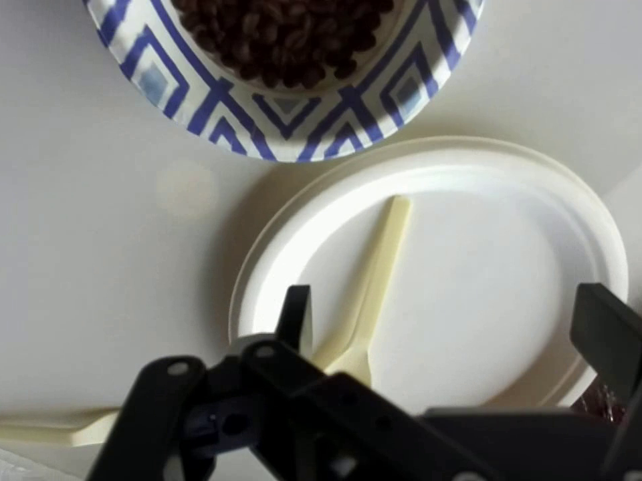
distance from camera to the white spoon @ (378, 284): 27.7 centimeters.
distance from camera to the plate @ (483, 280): 28.0 centimeters.
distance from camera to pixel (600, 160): 25.5 centimeters.
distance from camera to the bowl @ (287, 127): 21.6 centimeters.
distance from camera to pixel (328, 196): 24.2 centimeters.
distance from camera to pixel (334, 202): 24.2 centimeters.
